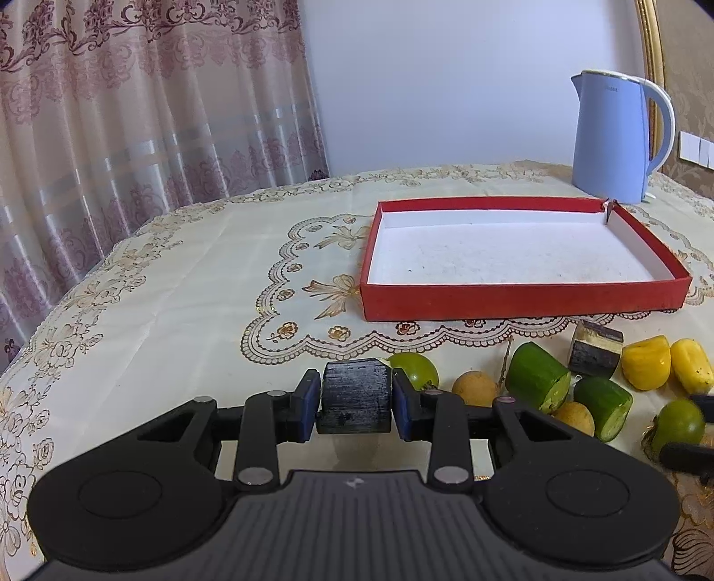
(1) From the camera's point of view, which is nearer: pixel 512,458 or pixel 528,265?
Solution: Pixel 512,458
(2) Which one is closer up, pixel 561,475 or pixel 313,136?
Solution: Pixel 561,475
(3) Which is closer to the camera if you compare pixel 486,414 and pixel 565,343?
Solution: Pixel 486,414
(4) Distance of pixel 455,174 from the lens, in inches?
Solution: 22.7 in
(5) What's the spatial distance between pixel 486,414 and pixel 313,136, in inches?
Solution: 54.7 in
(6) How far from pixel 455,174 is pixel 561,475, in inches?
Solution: 23.9 in
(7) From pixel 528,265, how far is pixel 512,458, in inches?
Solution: 11.0 in
